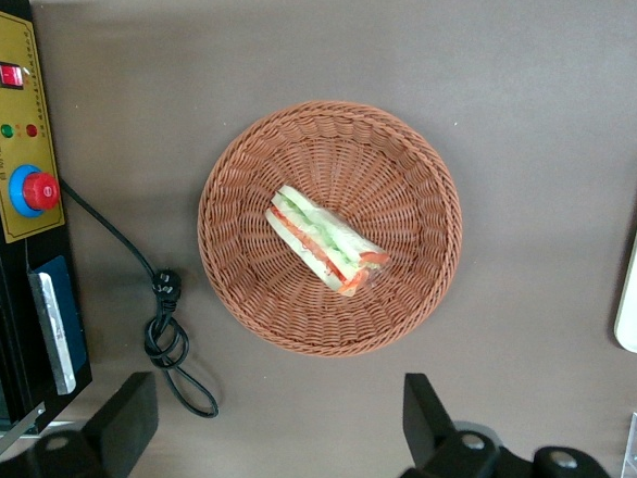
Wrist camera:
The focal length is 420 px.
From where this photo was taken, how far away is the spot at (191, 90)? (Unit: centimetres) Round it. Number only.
49

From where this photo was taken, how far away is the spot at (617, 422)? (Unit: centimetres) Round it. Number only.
57

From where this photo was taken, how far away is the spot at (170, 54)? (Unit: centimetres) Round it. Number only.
48

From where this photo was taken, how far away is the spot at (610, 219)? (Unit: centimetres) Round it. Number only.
50

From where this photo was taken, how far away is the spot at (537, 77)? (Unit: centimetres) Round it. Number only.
47

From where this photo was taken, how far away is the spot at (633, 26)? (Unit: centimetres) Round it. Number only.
45

